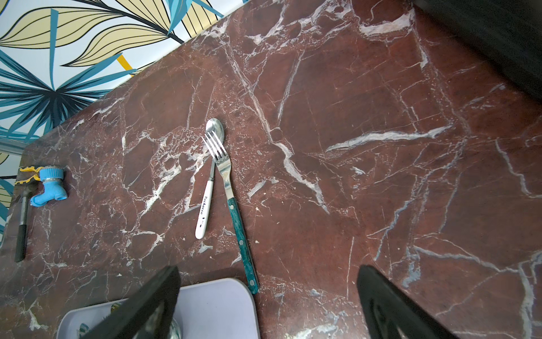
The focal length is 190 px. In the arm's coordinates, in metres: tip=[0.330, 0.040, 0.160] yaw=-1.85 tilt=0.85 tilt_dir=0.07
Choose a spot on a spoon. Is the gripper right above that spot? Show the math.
Spoon: pixel (213, 126)
Spot straight below the gripper: (312, 252)
Gap right in the image: about -0.143 m
Gap up in the image: about 0.171 m
Image right, in the arm's axes = (cos(yaw), sin(yaw)) = (cos(-1.85), sin(-1.85)) = (-0.276, -0.961)
Image up, in the arm's axes = (-sin(yaw), cos(yaw)) = (0.961, -0.276)
Move = gap right * image right + gap up * image up = -0.143 * (-0.276, -0.961) + 0.171 * (0.961, -0.276) = (0.204, 0.090) m
Goal = tip + move = (0.330, 0.040) + (0.204, 0.090) = (0.534, 0.130) m
Distance to move = sqrt(0.204^2 + 0.090^2) = 0.223 m
Lined up (within 0.02 m)? 0.223 >= 0.02, so no
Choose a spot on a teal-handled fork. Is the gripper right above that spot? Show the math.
Teal-handled fork: pixel (213, 144)
Spot straight below the gripper: (312, 252)
Gap right in the image: about -0.141 m
Gap up in the image: about 0.143 m
Image right, in the arm's axes = (cos(yaw), sin(yaw)) = (cos(-1.85), sin(-1.85)) = (-0.276, -0.961)
Image up, in the arm's axes = (-sin(yaw), cos(yaw)) = (0.961, -0.276)
Move = gap right * image right + gap up * image up = -0.141 * (-0.276, -0.961) + 0.143 * (0.961, -0.276) = (0.176, 0.096) m
Goal = tip + move = (0.330, 0.040) + (0.176, 0.096) = (0.506, 0.136) m
Distance to move = sqrt(0.176^2 + 0.096^2) = 0.200 m
Lined up (within 0.02 m)? 0.200 >= 0.02, so no
